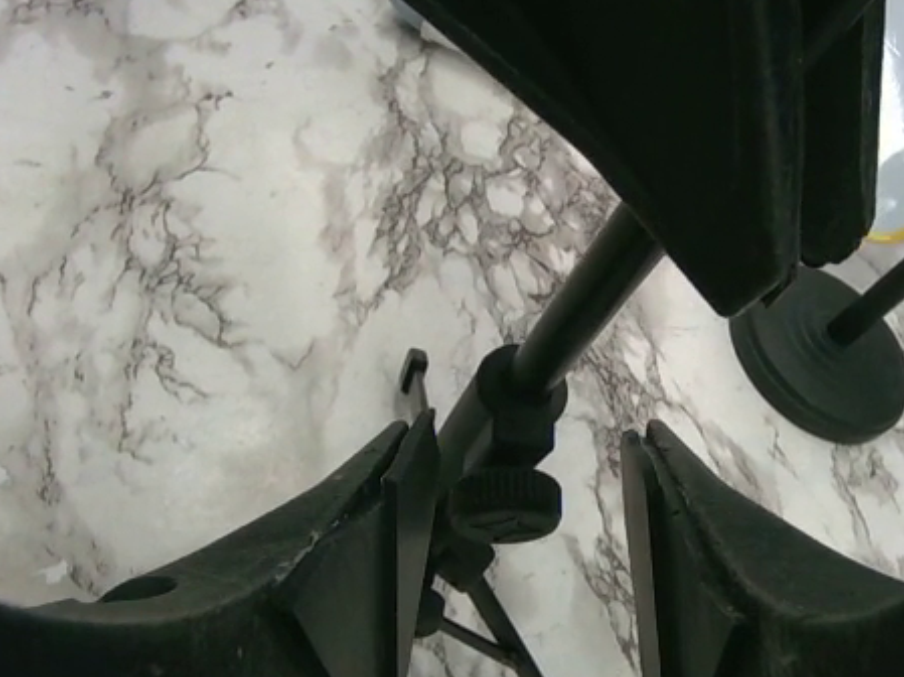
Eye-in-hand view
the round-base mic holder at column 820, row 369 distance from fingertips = 0.304 metres.
